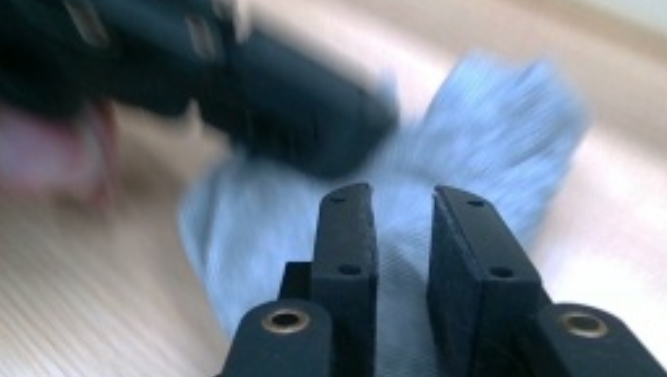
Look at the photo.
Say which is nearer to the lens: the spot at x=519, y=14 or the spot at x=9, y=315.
The spot at x=9, y=315.
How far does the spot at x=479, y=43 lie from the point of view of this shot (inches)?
7.3 inches.
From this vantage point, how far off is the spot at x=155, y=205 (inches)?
6.1 inches.
